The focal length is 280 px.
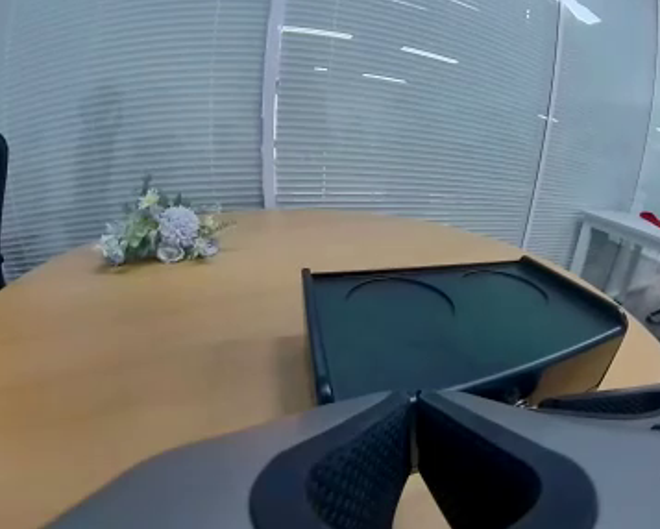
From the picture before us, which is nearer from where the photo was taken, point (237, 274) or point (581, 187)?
point (237, 274)

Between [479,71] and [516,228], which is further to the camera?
[516,228]

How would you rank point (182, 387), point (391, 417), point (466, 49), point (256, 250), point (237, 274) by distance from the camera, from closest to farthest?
point (391, 417)
point (182, 387)
point (237, 274)
point (256, 250)
point (466, 49)

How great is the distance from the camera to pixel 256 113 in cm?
72.8

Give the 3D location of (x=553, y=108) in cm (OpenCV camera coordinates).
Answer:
(87.1, -66.2, 80.6)

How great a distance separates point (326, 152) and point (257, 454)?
0.820 metres

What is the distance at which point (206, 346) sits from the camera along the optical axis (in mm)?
252

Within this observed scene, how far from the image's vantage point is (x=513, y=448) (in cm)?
5.3

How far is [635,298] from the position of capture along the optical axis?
1405 millimetres

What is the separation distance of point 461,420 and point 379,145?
2.786 feet

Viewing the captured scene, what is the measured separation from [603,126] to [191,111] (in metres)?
1.723

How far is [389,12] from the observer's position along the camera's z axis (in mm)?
645

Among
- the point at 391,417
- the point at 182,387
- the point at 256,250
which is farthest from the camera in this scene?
the point at 256,250

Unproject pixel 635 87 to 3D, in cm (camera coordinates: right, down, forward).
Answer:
(159.3, -102.2, 78.2)

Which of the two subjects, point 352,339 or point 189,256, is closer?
point 352,339

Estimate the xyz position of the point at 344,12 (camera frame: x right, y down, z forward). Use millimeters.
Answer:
(-4, -705, 637)

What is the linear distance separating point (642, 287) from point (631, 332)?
8.916ft

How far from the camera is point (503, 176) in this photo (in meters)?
0.904

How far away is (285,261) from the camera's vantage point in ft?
1.411

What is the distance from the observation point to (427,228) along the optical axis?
61.9cm

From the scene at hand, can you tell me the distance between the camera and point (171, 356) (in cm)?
24.0

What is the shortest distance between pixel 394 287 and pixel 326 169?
68.0 centimetres

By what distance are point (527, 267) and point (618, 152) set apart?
1.622m
